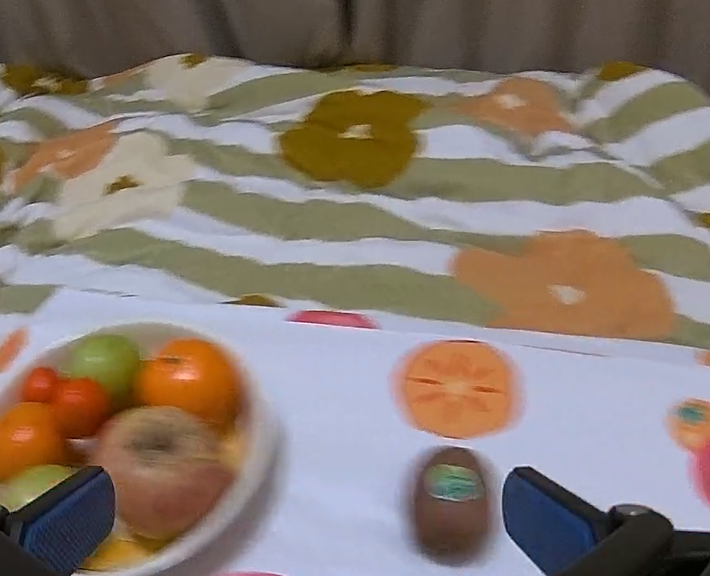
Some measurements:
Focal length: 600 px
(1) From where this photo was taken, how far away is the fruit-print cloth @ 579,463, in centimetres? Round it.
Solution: 34 centimetres
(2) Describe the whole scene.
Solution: A white bowl of mixed fruit, with orange, green and red pieces, sits on a white cloth printed with fruit, and a brown kiwi with a green sticker lies to its right. Behind them is bedding with green and white stripes and large flowers, with a grey-brown curtain at the back. Two dark gripper fingers with blue pads reach in from the bottom of the picture.
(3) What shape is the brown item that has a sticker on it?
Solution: Oval, like an egg
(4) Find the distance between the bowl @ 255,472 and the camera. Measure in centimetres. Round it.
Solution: 32 centimetres
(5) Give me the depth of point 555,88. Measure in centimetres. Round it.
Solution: 118 centimetres
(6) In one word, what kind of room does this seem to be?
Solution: Bedroom
